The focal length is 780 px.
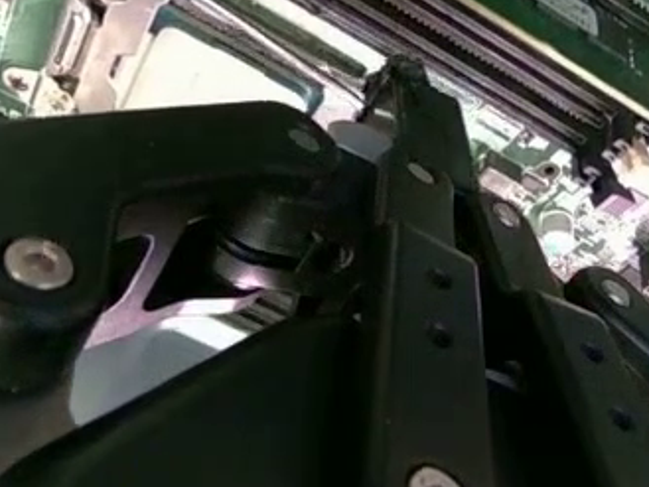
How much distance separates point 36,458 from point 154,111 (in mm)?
52

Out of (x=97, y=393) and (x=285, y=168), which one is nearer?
(x=285, y=168)

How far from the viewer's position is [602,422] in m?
0.083

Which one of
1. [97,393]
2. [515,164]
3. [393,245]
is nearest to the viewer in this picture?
[393,245]

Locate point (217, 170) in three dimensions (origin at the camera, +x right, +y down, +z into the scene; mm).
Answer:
(-13, -9, 100)

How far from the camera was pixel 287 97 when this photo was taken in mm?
182

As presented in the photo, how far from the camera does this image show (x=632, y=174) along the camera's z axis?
0.546 ft

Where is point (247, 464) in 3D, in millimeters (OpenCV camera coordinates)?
(-7, 19, 71)

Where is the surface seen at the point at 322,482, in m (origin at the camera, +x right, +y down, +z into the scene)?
(0.000, 0.021, 0.073)

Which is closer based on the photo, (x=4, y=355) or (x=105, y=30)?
(x=4, y=355)

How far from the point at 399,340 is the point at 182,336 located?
201mm

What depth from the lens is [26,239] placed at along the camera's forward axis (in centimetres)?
7.7

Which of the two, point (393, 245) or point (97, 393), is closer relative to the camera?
point (393, 245)

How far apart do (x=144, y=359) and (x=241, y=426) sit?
19.6cm

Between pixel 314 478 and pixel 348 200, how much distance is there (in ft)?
0.174

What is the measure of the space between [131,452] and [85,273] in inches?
0.75

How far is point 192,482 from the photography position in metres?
0.067

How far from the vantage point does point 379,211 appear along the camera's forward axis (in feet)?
0.353

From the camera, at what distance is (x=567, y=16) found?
13.7 centimetres

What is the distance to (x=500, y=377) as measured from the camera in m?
0.097

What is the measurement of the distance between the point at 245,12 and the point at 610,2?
3.15 inches

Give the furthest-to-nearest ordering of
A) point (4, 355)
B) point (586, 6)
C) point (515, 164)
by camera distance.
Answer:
1. point (515, 164)
2. point (586, 6)
3. point (4, 355)

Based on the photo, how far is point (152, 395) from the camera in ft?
0.246
